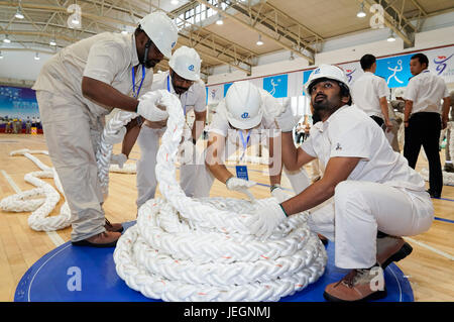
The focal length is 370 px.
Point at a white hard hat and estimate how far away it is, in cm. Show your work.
Location: (243, 105)
Edge pixels: (240, 81), (247, 128)
Size in pixels = √((247 - 240)² + (128 - 81)²) = 48 px
True size ≈ 26.8 cm
Depth = focal length · true size / size in pixels = 370 · 26.8 / 48 = 206.6 cm
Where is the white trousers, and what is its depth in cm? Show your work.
Location: (75, 158)
Edge pixels: (59, 95), (92, 235)
Size in pixels = √((92 - 59)² + (235 - 95)²) = 144 px
True size ≈ 82.1 cm
Depth = focal length · true size / size in pixels = 370 · 82.1 / 144 = 211.0 cm
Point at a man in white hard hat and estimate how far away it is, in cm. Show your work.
Location: (351, 190)
Edge pixels: (317, 69), (381, 297)
Size in pixels = √((381 - 317)² + (297 - 69)²) = 237 px
True size ≈ 105.8 cm
Depth = focal length · true size / size in pixels = 370 · 105.8 / 237 = 165.2 cm
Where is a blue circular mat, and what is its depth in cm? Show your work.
Location: (108, 286)
Edge pixels: (20, 280), (411, 289)
Size in pixels = √((411 - 20)² + (289 - 280)²) = 391 px
True size ≈ 179.7 cm
Depth = focal length · true size / size in pixels = 370 · 179.7 / 391 = 170.0 cm
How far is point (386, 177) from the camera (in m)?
1.770
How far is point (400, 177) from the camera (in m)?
1.765
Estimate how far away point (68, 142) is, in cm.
208.4
